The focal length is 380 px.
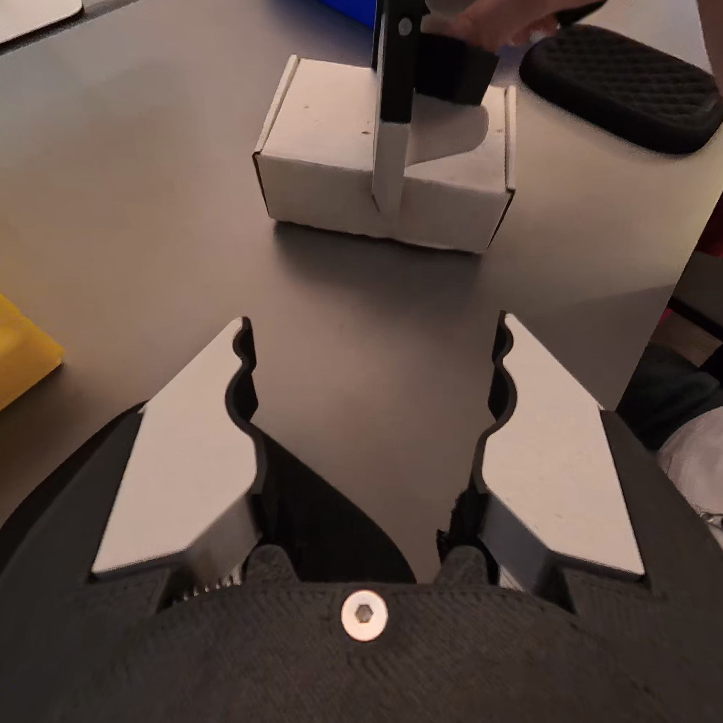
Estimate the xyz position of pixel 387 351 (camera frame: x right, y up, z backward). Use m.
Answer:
(0.016, 0.008, -0.236)

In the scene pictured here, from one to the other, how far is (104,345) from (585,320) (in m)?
0.300

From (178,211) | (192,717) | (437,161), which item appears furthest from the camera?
(178,211)

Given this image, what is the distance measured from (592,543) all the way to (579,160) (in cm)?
35.5

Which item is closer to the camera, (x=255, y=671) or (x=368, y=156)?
(x=255, y=671)

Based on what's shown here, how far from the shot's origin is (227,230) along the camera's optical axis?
27.2 cm

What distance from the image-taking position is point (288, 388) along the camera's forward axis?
0.735 ft

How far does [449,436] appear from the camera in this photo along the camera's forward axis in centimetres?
21.4

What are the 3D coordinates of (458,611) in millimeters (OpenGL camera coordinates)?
(13, -33, -51)

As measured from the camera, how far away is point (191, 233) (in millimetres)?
269

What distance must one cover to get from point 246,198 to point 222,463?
25.8 centimetres

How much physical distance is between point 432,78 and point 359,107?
0.262 ft

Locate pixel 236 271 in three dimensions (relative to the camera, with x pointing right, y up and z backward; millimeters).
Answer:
(-82, 61, -257)

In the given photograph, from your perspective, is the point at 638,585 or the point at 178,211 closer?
the point at 638,585

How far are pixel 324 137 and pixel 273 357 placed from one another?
136 millimetres

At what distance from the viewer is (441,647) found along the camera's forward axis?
0.048m

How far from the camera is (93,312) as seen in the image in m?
0.241

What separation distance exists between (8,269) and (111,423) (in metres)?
0.144

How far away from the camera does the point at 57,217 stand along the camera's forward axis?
10.71 inches

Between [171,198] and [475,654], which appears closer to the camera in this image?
[475,654]

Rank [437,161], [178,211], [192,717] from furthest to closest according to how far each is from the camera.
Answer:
[178,211] > [437,161] > [192,717]

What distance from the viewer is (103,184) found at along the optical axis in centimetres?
28.6

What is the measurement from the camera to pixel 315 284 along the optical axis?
254mm
